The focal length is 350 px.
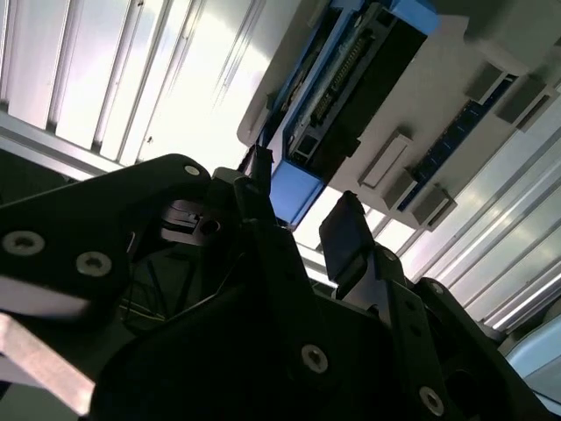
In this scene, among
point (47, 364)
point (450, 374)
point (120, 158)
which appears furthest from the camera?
point (120, 158)

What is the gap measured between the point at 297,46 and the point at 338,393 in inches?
10.00

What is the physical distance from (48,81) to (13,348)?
0.294 m

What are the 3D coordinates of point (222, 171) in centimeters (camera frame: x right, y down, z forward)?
(-2.1, -1.3, 12.6)

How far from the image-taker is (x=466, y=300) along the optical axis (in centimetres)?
40.9

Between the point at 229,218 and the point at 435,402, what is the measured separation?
7.0 centimetres

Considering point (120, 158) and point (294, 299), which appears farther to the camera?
point (120, 158)

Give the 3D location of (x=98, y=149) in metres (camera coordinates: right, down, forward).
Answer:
(-0.166, -0.054, 0.317)

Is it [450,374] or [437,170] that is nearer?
[450,374]

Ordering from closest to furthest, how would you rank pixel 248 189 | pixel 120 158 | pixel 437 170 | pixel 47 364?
pixel 47 364 → pixel 248 189 → pixel 437 170 → pixel 120 158

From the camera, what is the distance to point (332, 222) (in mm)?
155

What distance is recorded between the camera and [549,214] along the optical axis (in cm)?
34.7

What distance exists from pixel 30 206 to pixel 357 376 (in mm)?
78

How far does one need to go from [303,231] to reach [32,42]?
0.283 m

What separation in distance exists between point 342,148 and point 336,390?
0.105 meters

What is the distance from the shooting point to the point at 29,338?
2.38 inches

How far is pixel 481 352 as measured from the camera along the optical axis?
0.317 ft

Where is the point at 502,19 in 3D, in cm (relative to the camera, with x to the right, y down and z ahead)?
(8.5, -7.2, 13.1)

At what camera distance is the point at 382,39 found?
126 millimetres

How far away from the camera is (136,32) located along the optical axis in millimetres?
266

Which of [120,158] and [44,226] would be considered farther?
[120,158]

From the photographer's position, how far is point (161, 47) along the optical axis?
271 mm

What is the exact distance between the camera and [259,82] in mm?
284
